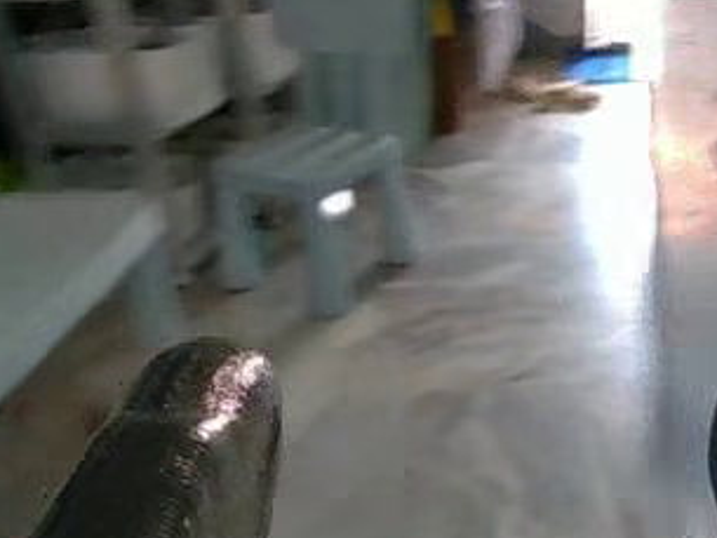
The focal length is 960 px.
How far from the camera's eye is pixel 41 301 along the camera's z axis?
101.5cm

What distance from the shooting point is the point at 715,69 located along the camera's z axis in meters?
0.673

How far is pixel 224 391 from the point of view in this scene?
0.089 metres

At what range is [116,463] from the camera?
7.4 centimetres

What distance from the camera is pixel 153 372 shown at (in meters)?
0.095

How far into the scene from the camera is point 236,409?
3.45 inches
